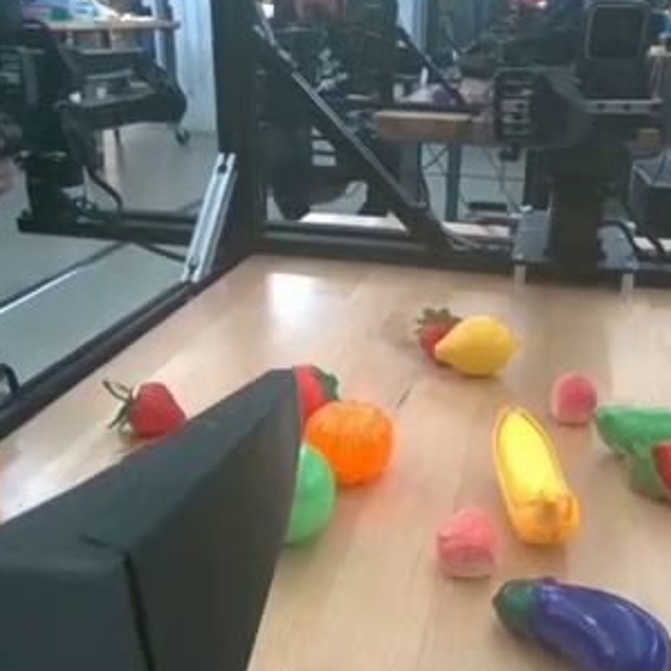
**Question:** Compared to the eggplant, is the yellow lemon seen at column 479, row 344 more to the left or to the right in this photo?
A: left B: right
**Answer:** A

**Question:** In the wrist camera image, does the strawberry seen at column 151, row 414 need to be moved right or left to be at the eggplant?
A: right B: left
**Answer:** A

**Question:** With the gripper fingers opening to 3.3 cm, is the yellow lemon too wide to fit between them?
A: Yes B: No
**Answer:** A

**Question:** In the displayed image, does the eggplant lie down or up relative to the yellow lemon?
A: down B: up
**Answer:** A

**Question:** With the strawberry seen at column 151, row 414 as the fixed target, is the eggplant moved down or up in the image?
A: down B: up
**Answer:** B

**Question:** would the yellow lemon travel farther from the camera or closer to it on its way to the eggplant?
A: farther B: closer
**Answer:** B

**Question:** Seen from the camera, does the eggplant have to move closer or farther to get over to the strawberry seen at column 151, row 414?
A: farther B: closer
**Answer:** A

